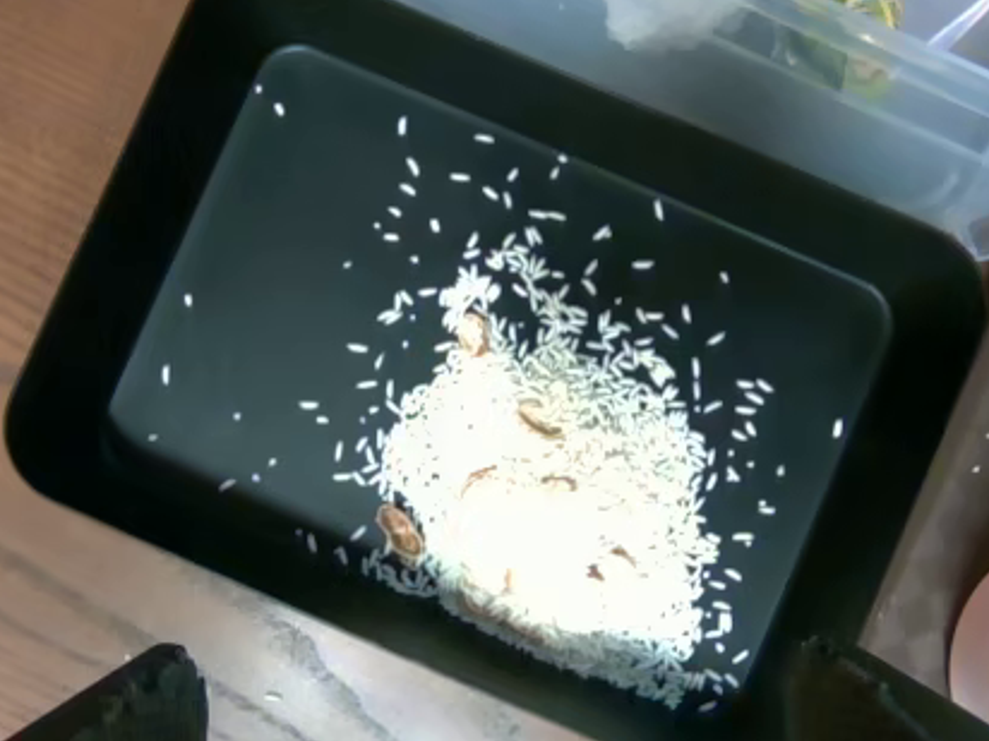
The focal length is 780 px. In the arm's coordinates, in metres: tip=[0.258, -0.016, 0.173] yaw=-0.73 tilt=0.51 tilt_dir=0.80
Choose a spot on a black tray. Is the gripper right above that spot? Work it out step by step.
Black tray: at (229, 226)
Where the gripper would land: (475, 531)
Gap right in the image ≈ -0.091 m
Gap up in the image ≈ 0.109 m
Image right, in the arm's axes = (cos(yaw), sin(yaw)) = (cos(-0.73), sin(-0.73)) = (0.745, -0.667)
Image up, in the arm's axes = (-sin(yaw), cos(yaw)) = (0.667, 0.745)
Move = gap right * image right + gap up * image up = -0.091 * (0.745, -0.667) + 0.109 * (0.667, 0.745) = (0.005, 0.142) m
New position = tip + move = (0.258, -0.016) + (0.005, 0.142) = (0.263, 0.126) m
Distance to move = sqrt(0.005^2 + 0.142^2) = 0.142 m
Lined up (within 0.02 m)? 0.142 >= 0.02, so no
